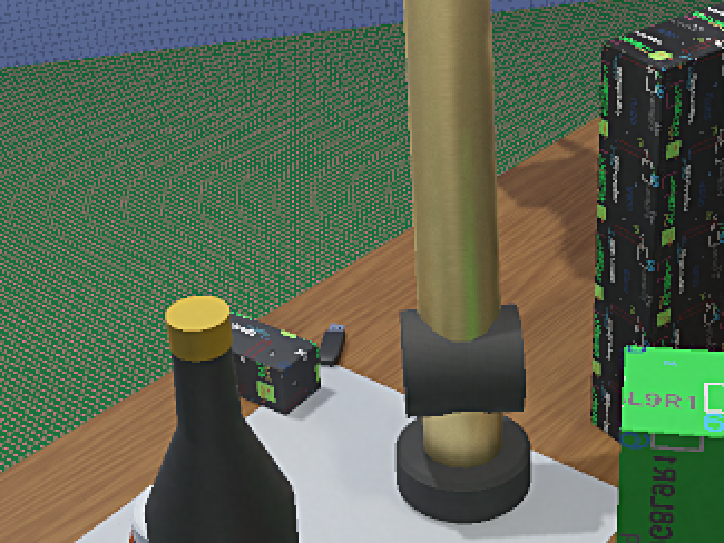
Looking at pixel <564, 479> and pixel <312, 292>, the camera sits closer to pixel <564, 479>.
Of pixel <263, 154> and pixel <687, 154>, the one in front from the camera's view is pixel <687, 154>.
The 3D distance between pixel <263, 154> and pixel <312, 292> comes to 161.0 cm.
In camera coordinates, pixel <299, 479> has a depth of 108.5 cm.
From the lens, pixel <636, 50> is about 95.4 cm away.
